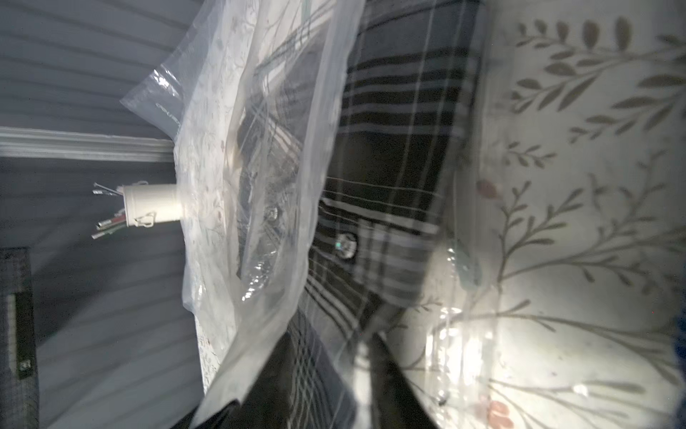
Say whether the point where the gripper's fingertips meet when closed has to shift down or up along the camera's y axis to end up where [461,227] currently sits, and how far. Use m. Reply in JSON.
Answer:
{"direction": "up", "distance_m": 0.044}

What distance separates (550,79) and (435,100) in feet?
0.129

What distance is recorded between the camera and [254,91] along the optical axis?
253mm

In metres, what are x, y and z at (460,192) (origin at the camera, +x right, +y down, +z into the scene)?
(0.058, -0.008, 0.111)

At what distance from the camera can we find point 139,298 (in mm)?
606

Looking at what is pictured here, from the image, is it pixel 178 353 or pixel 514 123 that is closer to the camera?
pixel 514 123

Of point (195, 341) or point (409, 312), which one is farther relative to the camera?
point (195, 341)

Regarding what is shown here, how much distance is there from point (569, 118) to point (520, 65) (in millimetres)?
26

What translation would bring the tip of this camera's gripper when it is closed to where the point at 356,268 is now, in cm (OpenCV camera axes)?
(1.2, -2.0, 4.5)

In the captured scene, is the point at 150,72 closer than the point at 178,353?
Yes

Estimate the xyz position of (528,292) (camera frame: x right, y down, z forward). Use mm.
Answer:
(77, 30, 95)

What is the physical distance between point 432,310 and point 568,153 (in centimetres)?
8.6

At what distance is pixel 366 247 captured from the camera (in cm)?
13.5

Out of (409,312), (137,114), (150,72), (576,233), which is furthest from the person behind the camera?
(137,114)

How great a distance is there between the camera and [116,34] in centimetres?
36.4

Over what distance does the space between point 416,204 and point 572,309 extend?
0.066 m

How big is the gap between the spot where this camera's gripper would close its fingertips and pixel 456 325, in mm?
63

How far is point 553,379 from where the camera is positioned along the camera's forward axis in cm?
9.1

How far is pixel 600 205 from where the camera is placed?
0.080 meters

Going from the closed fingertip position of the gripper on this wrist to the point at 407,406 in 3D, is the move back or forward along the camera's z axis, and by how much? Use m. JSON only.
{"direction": "back", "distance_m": 0.034}

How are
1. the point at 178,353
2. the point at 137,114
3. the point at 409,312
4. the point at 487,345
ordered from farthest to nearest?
1. the point at 178,353
2. the point at 137,114
3. the point at 409,312
4. the point at 487,345

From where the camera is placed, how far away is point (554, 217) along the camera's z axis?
0.289 ft

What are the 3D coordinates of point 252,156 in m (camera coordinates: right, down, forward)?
(-0.090, -0.057, 0.262)

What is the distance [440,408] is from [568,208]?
110mm

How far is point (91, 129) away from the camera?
0.592 m

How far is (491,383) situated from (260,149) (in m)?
0.240

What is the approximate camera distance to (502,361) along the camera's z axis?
0.341 ft
